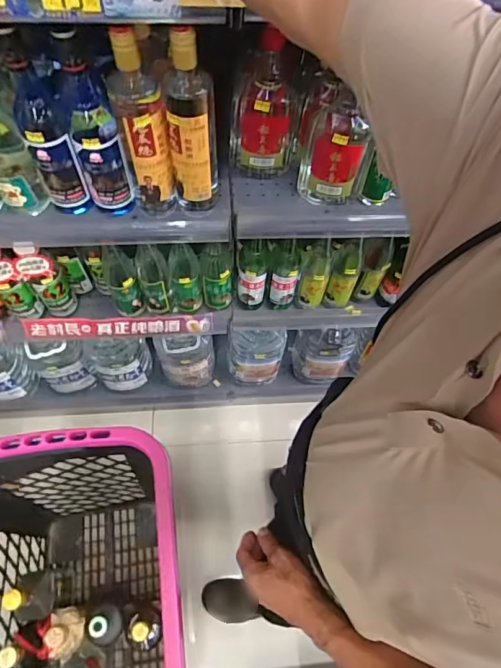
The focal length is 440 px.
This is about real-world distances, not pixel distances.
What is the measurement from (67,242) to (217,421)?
3.183 feet

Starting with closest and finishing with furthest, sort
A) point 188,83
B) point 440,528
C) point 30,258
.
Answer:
1. point 440,528
2. point 188,83
3. point 30,258

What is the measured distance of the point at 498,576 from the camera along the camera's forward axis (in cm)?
23.1

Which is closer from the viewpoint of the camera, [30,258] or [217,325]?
[30,258]

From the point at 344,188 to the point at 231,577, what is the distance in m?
1.096

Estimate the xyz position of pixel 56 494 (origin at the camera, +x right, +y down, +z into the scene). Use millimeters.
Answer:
(-375, 309, 854)

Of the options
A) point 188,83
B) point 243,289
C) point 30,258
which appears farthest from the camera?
point 243,289

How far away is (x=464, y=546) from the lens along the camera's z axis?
0.250 meters

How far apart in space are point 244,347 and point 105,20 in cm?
75.7

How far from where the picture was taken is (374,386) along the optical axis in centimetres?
36.4

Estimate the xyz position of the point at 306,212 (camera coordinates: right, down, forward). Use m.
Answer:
(0.092, -0.200, 0.725)

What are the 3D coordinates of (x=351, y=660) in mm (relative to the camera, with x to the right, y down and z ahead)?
(96, 311, 421)

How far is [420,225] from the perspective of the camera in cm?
36.2

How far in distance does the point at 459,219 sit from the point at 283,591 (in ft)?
1.405

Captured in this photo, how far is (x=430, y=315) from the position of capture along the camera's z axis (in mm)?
309

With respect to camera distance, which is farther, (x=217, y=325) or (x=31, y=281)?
(x=217, y=325)

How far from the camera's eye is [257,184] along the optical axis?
75.2 centimetres

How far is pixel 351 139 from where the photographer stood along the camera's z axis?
0.616m

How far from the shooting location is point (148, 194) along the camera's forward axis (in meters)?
0.664

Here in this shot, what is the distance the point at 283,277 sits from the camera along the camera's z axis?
3.019ft

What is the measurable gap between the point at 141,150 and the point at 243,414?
3.280ft

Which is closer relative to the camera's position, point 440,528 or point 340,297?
point 440,528

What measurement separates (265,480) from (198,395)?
0.333 metres
